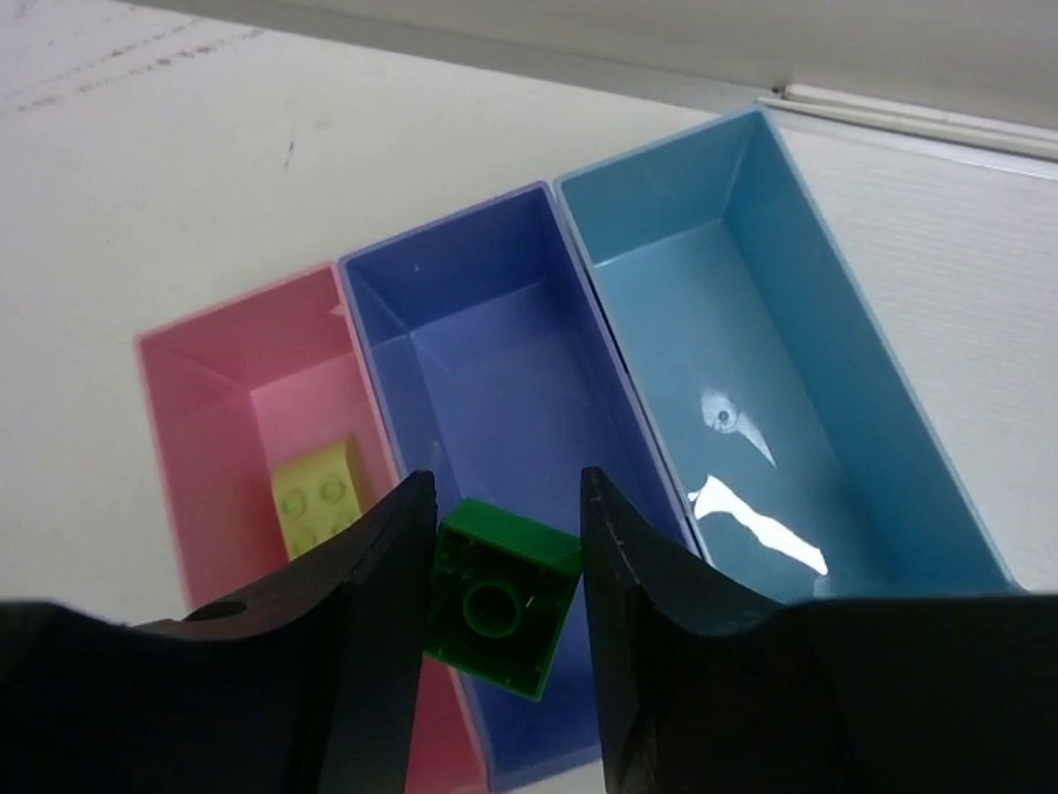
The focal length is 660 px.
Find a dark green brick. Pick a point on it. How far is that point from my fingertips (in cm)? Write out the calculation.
Where the fingertips would meet: pixel (509, 486), depth ≈ 14.9 cm
Dark green brick: pixel (505, 569), depth ≈ 13.9 cm
Ahead = object depth - fingertip depth = 13.9 - 14.9 = -1.0 cm
Right of the fingertips ≈ -0.1 cm
Down from the fingertips ≈ 1.6 cm
Total distance = √(ahead² + right² + down²) = √((-1.0)² + (-0.1)² + 1.6²) = 1.9 cm
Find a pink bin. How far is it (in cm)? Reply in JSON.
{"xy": [255, 381], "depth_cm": 27.2}
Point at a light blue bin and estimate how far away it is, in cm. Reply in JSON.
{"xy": [820, 488], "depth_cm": 24.3}
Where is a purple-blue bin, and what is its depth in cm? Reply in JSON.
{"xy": [498, 373], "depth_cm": 26.9}
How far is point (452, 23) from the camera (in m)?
0.331
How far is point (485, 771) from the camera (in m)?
0.169
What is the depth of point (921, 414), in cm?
18.1
